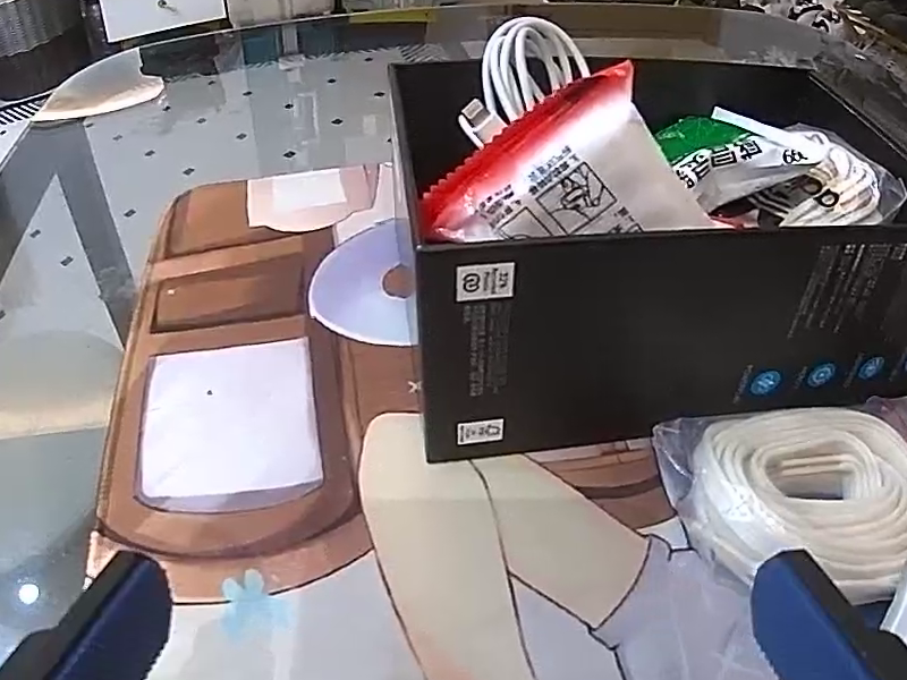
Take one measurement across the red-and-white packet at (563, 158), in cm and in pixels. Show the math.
Actual size ≈ 3.3 cm
Edge pixels: (559, 91), (568, 235)
Apparent size = √((568 − 559)² + (235 − 91)²) = 144 px
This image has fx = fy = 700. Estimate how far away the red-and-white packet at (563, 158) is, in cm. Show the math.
Distance = focal length × actual size / apparent size = 700 × 3.3 / 144 = 16.0 cm
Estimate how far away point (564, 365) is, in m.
0.171
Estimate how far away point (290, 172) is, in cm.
32.6
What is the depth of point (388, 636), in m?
0.159
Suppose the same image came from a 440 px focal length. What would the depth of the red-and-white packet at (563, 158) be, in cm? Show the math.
Distance = focal length × actual size / apparent size = 440 × 3.3 / 144 = 10.1 cm
